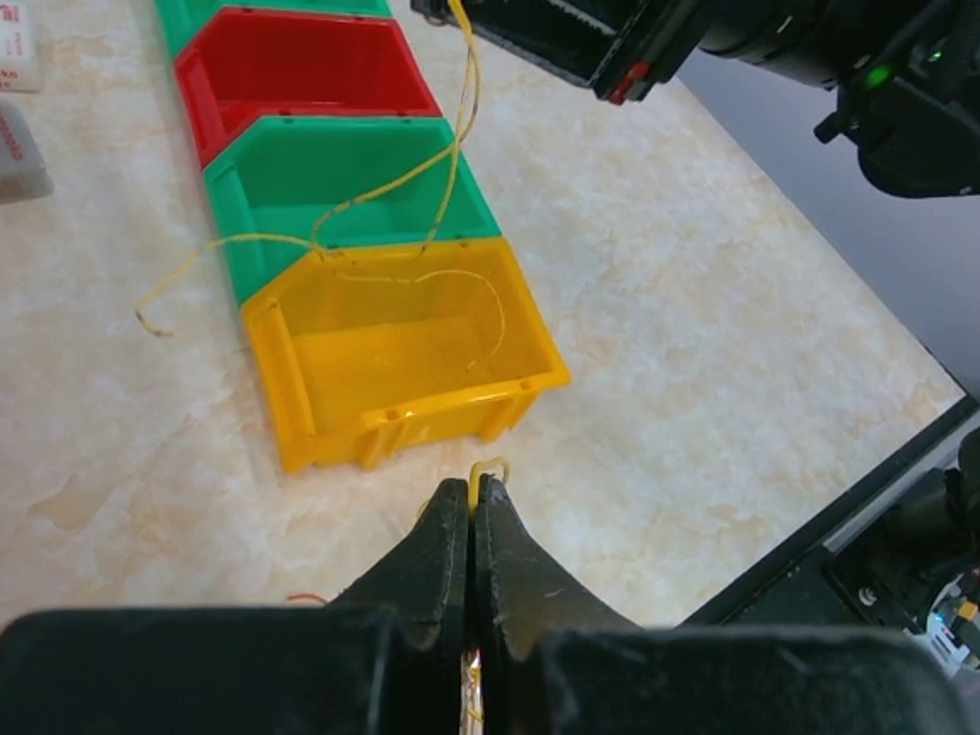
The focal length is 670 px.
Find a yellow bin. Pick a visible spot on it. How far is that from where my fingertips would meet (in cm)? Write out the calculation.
Where the fingertips would meet: pixel (474, 495), depth ≈ 14.9 cm
Yellow bin: pixel (390, 349), depth ≈ 48.4 cm
Forward = object depth - fingertip depth = 48.4 - 14.9 = 33.5 cm
Right of the fingertips ≈ -5.9 cm
Down from the fingertips ≈ -6.2 cm
Total distance = √(forward² + right² + down²) = √(33.5² + (-5.9)² + (-6.2)²) = 34.6 cm
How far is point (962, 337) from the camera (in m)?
0.736
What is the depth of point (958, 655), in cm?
51.2
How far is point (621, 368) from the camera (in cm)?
55.2
